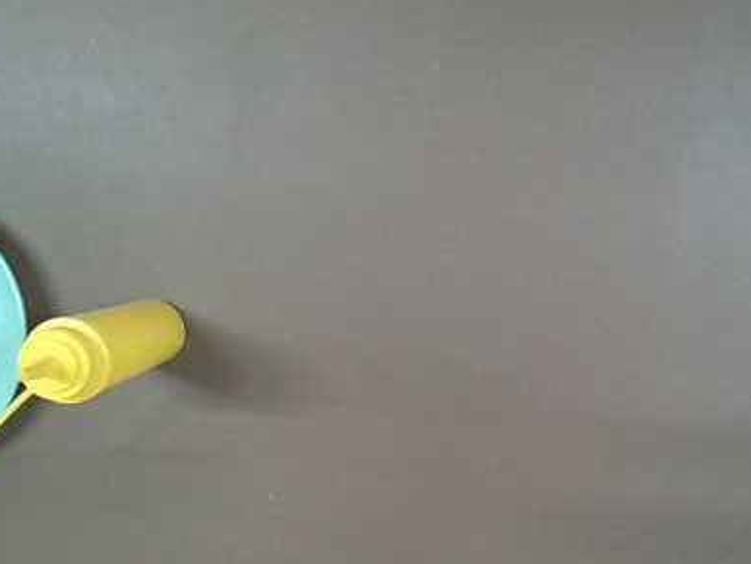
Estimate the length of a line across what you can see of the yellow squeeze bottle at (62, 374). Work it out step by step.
True span ~ 4.8 cm
Opposite edges: (36, 326), (78, 402)
Span in the image = sqrt((78 - 36)**2 + (402 - 326)**2) = 87 px
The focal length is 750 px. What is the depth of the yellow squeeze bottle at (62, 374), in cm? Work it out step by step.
Distance = focal length * true span / span in the image = 750 * 4.8 / 87 = 41.4 cm
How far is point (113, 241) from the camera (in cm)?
53.3
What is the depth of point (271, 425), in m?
0.551
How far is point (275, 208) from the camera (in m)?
0.530
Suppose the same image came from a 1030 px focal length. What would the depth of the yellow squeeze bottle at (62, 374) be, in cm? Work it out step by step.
Distance = focal length * true span / span in the image = 1030 * 4.8 / 87 = 56.8 cm
